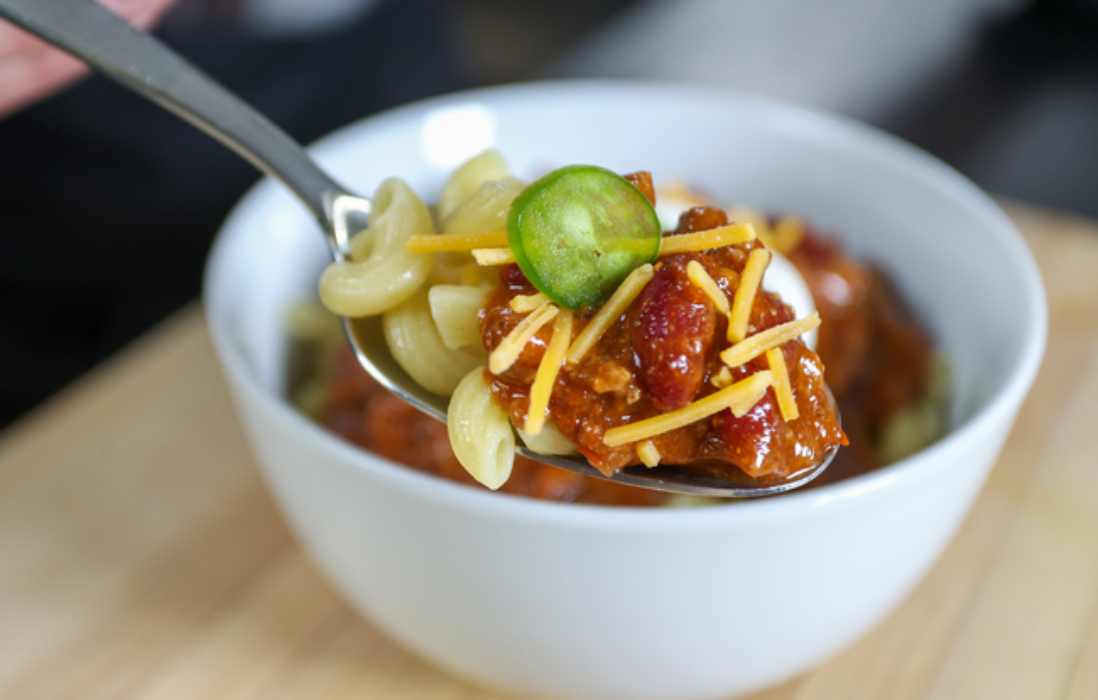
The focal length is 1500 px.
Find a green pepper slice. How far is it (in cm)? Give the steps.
Pixel: (581, 234)
Opposite edges: (510, 246), (657, 220)
Size in pixels = √((657 - 510)² + (246 - 220)²) = 149 px
Physical size ≈ 2.1 cm
Depth = focal length · physical size / size in pixels = 1500 · 2.1 / 149 = 21.1 cm
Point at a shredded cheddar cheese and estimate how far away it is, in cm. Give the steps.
Pixel: (695, 411)
Opposite edges: (605, 443), (772, 382)
Size in pixels = √((772 - 605)² + (443 - 382)²) = 178 px
Physical size ≈ 2.4 cm
Depth = focal length · physical size / size in pixels = 1500 · 2.4 / 178 = 20.2 cm
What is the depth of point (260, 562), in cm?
28.9
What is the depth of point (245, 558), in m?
0.290
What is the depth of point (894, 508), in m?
0.223
